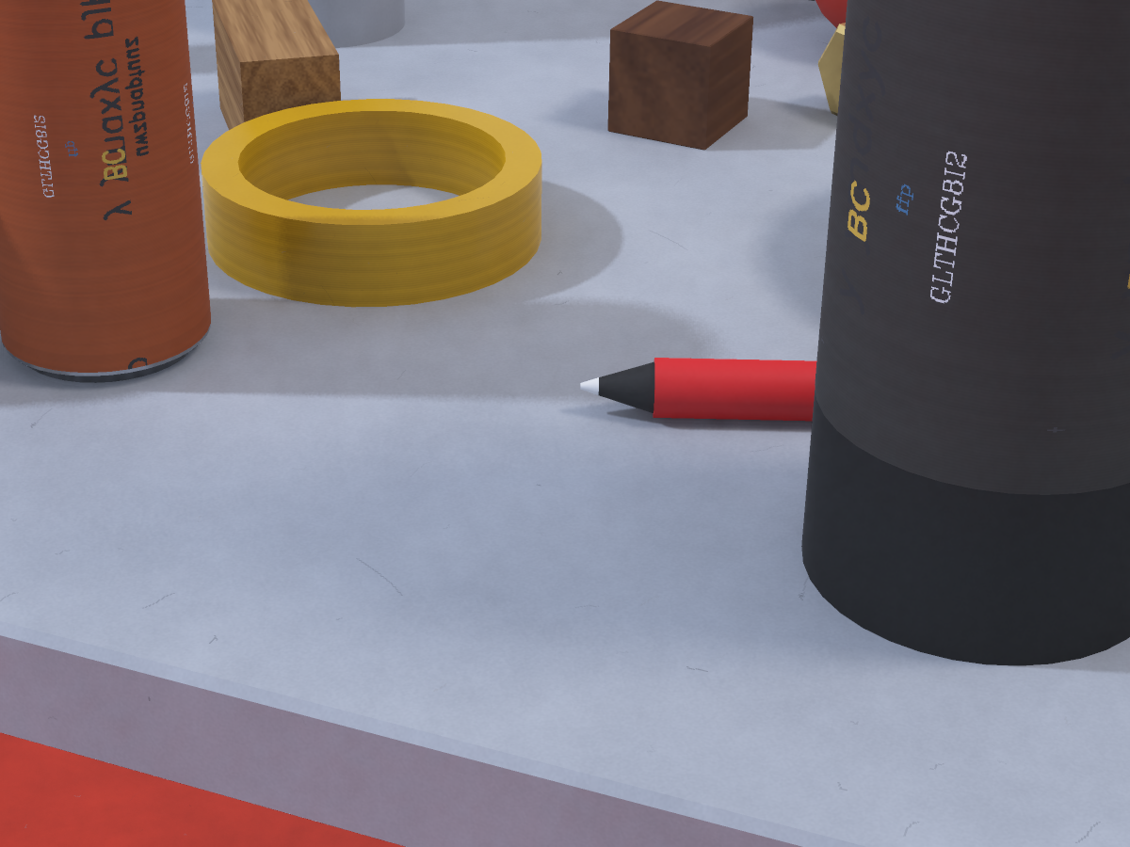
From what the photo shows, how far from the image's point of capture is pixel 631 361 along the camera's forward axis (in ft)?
1.664

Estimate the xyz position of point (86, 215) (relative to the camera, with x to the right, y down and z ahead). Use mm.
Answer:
(-113, -49, 467)

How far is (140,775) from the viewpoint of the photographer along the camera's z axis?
61.65 inches

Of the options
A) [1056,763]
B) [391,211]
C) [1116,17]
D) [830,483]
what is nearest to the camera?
[1116,17]

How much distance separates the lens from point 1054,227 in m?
0.348

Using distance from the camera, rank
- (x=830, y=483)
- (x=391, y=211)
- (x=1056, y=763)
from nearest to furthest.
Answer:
1. (x=1056, y=763)
2. (x=830, y=483)
3. (x=391, y=211)

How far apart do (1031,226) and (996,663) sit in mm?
95

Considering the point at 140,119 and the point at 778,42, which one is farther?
the point at 778,42

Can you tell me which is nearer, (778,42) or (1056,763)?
(1056,763)

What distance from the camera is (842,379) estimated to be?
15.33 inches

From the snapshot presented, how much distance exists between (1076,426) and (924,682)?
6.0cm

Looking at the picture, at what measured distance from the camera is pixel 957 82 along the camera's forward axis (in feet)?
1.124

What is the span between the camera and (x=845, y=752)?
370mm

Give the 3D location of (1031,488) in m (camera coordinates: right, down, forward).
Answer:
(0.088, 0.012, 0.374)

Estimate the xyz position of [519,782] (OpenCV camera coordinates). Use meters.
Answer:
(-0.009, 0.067, 0.368)

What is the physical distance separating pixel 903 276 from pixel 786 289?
18.1 cm

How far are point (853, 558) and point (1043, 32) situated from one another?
118 millimetres

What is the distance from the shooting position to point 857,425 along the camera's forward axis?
38.8 centimetres

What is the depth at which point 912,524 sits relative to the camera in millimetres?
386

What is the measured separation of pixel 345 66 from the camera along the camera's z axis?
70.4 centimetres

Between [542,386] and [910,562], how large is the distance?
133mm

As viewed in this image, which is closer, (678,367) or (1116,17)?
(1116,17)

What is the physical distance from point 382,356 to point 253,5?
18.6 cm
